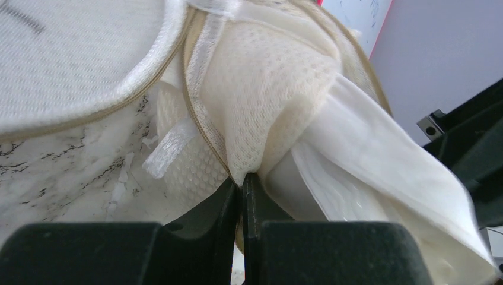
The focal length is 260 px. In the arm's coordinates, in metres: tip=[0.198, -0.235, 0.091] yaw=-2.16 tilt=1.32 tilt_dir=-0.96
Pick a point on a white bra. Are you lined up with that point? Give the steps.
White bra: at (367, 154)
Where the gripper would land if lowered vertically: (241, 177)
Offset right in the image ≈ -0.014 m, after correcting for the viewing angle (in raw pixels, the point is right of the landing spot)
Offset up in the image ≈ 0.003 m
Image right, in the arm's axes = (cos(yaw), sin(yaw)) = (cos(-2.16), sin(-2.16)) = (-0.556, -0.831)
Image up, in the arm's axes = (-sin(yaw), cos(yaw)) = (0.831, -0.556)
Move = offset right * image right + offset up * image up = -0.014 * (-0.556, -0.831) + 0.003 * (0.831, -0.556) = (0.010, 0.010) m
Goal = tip + move = (0.198, -0.235) + (0.010, 0.010) = (0.208, -0.225) m
Length of the move = sqrt(0.010^2 + 0.010^2) = 0.014 m
Lined up (within 0.02 m)? 0.014 < 0.02, so yes
